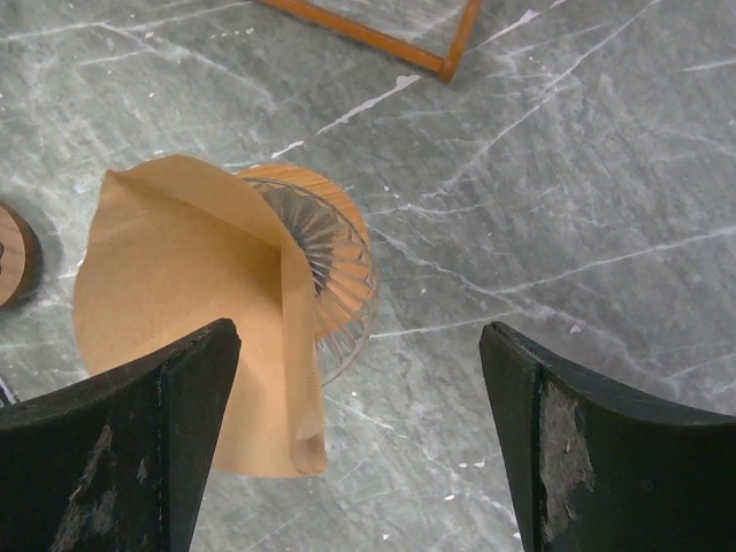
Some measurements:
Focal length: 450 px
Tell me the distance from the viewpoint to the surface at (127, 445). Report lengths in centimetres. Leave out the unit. 8
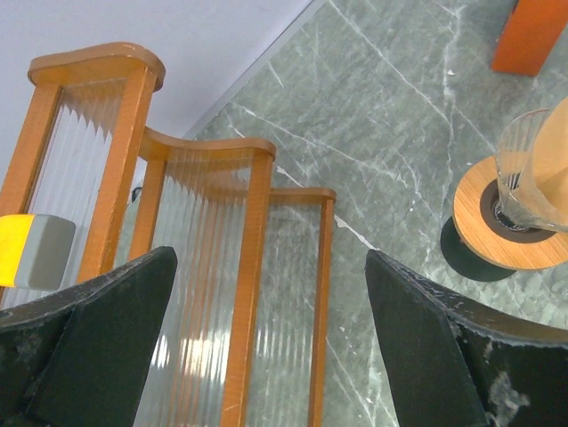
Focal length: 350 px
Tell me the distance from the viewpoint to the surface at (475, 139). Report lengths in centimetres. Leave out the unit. 45
